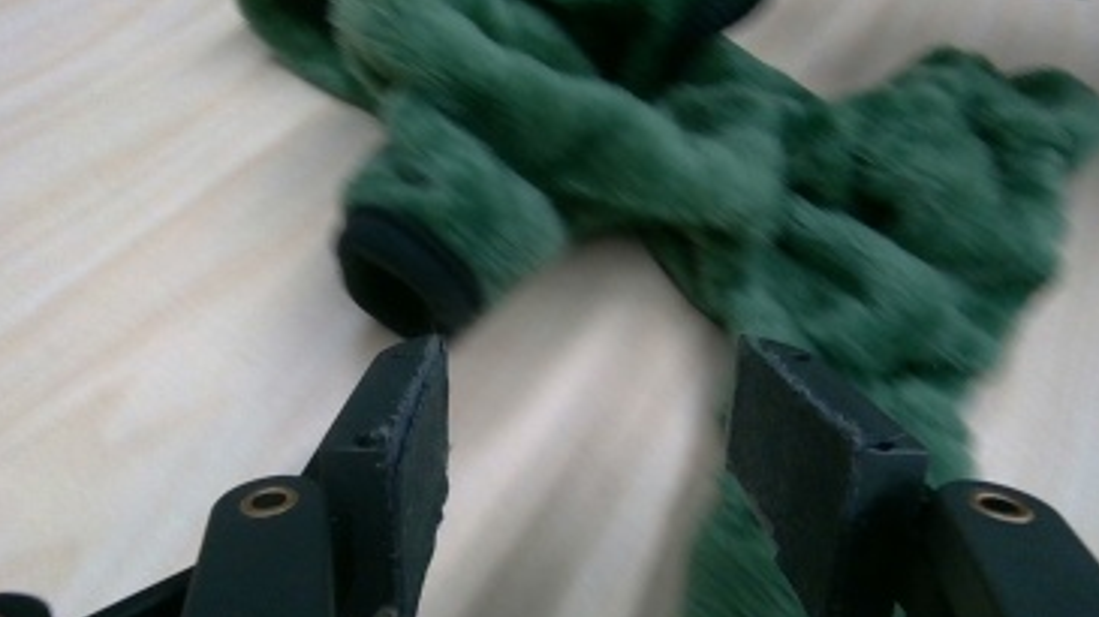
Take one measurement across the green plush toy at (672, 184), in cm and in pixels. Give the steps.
True size ≈ 21.8 cm
Edges: (318, 86), (1038, 286)
Size in the image = √((1038 − 318)² + (286 − 86)²) = 747 px
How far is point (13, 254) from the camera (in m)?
0.17
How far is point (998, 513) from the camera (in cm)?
6.5
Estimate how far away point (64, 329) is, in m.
0.16
